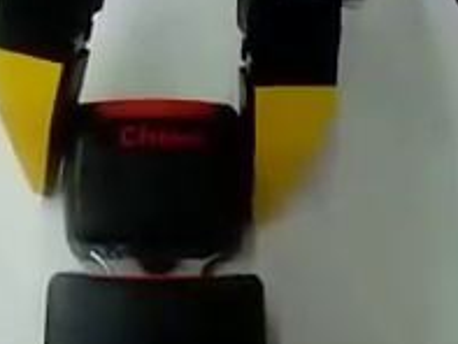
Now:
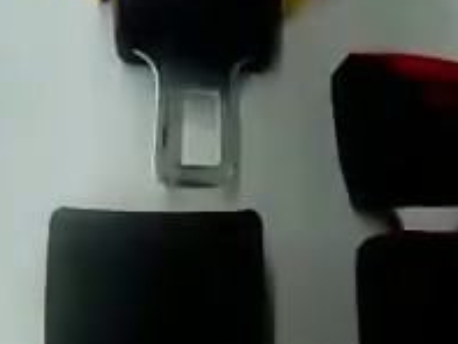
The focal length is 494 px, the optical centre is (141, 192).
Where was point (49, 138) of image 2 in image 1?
out of view
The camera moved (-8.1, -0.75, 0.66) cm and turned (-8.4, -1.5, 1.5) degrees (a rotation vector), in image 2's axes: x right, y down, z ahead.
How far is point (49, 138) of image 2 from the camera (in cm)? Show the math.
Same point in image 1: out of view, so can't triangulate
Depth ≈ 14.5 cm
